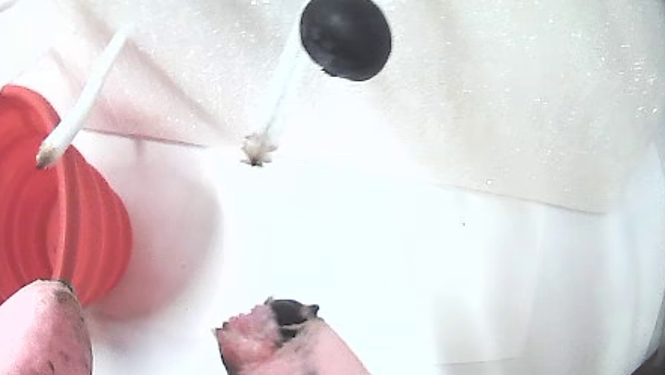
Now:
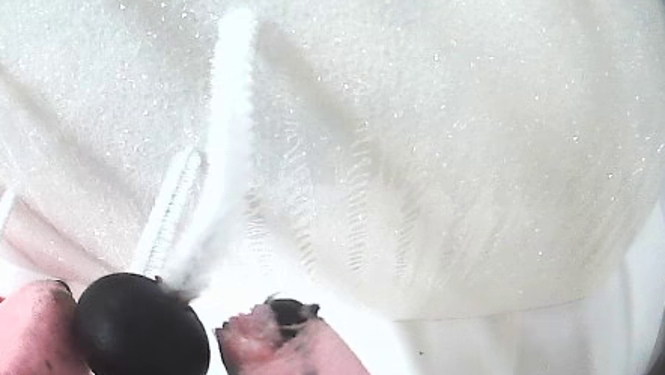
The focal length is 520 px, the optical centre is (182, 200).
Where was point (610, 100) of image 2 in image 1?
out of view
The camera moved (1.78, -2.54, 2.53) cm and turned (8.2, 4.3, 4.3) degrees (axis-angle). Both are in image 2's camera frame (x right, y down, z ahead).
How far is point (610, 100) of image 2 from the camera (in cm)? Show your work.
In image 1: out of view, so can't triangulate
Depth by eye ≈ 14.6 cm
